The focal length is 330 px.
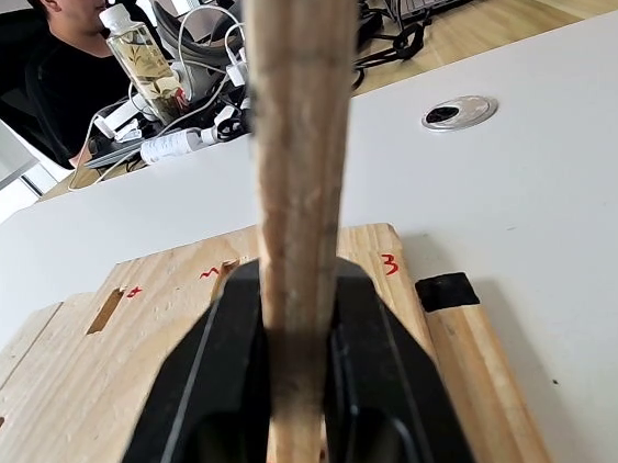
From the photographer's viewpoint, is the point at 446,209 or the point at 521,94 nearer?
the point at 446,209

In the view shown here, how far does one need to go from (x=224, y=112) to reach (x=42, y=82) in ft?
2.642

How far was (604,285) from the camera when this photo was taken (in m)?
0.145

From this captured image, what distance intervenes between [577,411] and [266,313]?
0.402 feet

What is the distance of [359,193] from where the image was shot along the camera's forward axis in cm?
26.3

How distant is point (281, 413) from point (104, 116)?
83.2 centimetres

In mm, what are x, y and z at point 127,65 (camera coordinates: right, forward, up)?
(-294, 540, 270)

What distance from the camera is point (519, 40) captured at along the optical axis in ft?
1.316

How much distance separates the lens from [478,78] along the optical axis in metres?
0.341

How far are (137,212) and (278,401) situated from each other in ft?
1.285

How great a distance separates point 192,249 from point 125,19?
481 millimetres

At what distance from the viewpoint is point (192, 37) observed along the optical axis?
0.585m

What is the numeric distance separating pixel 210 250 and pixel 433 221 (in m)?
0.148

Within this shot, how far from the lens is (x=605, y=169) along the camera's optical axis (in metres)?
0.194

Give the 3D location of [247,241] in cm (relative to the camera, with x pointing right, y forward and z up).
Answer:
(-4.1, 21.8, -0.7)

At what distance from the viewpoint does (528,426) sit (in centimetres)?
10.8

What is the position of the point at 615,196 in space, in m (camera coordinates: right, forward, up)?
(0.158, 0.177, 0.018)

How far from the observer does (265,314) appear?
0.217 feet

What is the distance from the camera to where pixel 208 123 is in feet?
1.910

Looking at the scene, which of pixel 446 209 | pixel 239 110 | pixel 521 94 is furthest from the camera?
pixel 239 110

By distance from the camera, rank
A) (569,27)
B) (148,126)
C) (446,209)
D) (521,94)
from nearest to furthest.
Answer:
1. (446,209)
2. (521,94)
3. (569,27)
4. (148,126)

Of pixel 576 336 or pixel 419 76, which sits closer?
pixel 576 336

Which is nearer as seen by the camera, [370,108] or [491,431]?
[491,431]
